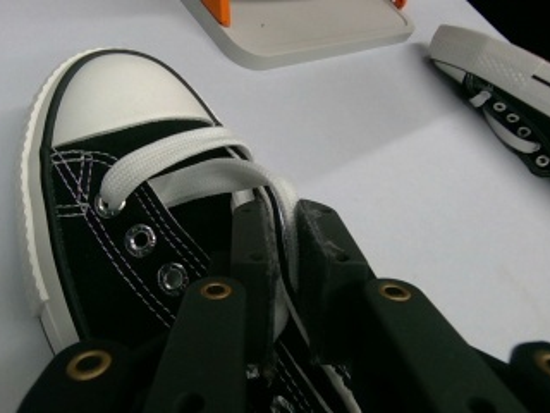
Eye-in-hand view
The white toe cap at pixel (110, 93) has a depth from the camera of 122 mm.
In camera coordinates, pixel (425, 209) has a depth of 251 mm.
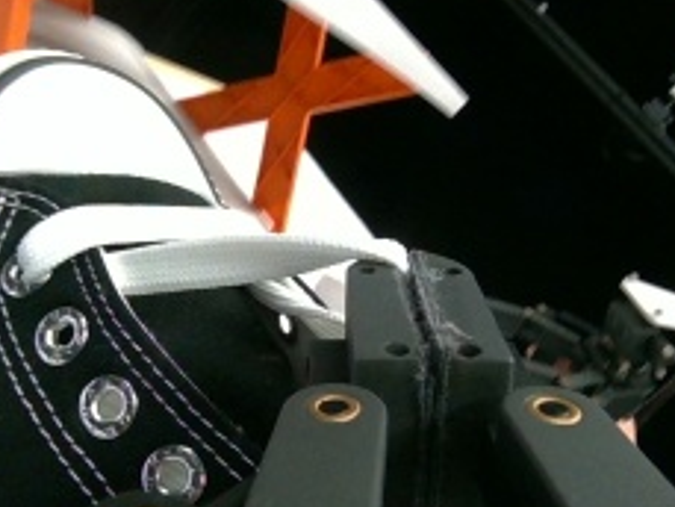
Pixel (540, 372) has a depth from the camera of 436 mm.
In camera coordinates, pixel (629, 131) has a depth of 1293 mm.
